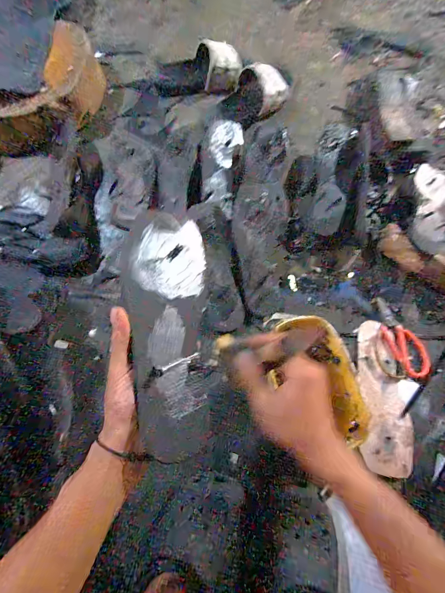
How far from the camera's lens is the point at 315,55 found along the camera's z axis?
783 millimetres

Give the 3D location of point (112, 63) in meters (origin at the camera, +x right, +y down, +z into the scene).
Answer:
(-0.257, -0.545, 0.717)

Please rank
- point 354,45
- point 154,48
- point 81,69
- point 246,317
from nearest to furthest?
point 246,317 → point 81,69 → point 354,45 → point 154,48

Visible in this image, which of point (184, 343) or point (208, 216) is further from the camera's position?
point (208, 216)

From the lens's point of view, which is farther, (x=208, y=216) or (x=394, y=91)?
(x=394, y=91)

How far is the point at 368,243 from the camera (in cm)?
61.1

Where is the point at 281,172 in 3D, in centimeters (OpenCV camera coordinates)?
(12.5, -26.1, 64.7)

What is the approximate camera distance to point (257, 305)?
569 mm

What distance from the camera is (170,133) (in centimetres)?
71.7

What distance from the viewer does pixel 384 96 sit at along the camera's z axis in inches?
26.99

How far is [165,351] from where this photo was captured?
0.303 metres

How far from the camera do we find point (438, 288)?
571mm

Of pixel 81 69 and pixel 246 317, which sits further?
pixel 81 69

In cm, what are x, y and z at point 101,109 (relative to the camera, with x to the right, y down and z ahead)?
(-27.5, -42.3, 69.4)

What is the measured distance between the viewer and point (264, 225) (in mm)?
623

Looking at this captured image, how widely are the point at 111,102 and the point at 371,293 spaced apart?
70.7 centimetres

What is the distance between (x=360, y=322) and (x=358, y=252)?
0.145 m

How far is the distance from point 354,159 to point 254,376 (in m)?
0.530

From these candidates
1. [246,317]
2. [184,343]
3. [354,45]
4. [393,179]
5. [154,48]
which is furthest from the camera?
[154,48]

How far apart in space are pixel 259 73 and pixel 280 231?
0.368 metres

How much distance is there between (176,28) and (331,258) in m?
0.808

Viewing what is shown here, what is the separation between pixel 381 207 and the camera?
2.027ft

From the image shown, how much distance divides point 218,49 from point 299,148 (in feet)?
1.015
